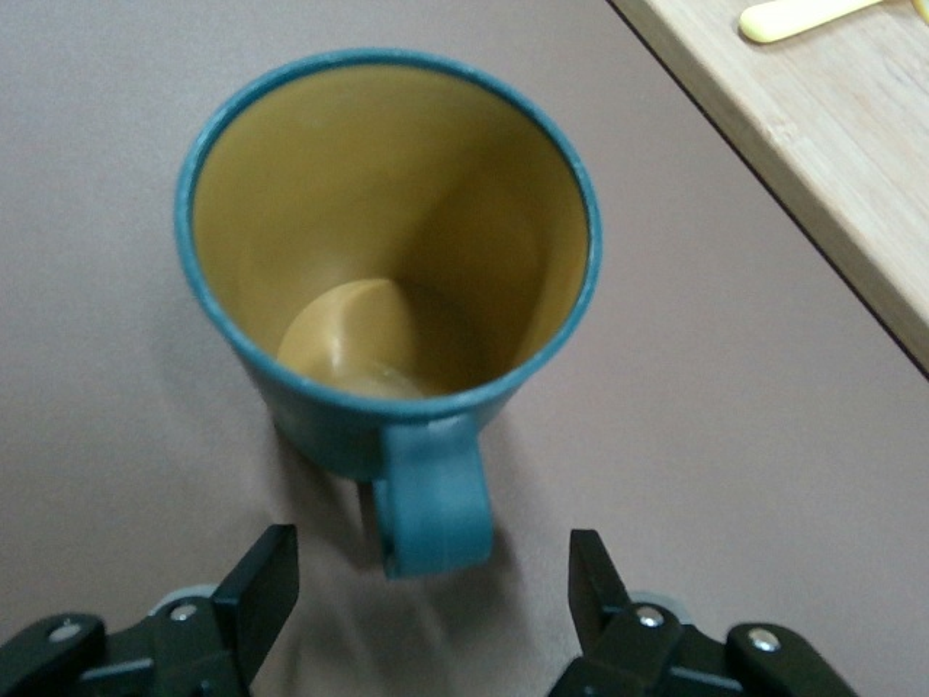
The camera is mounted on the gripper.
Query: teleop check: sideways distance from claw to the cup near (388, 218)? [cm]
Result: Best guess: 1.5 cm left.
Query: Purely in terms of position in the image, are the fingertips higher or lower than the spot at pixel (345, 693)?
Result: The fingertips are higher in the image.
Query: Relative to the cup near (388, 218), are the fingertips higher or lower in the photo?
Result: In the photo, the fingertips appear lower than the cup near (388, 218).
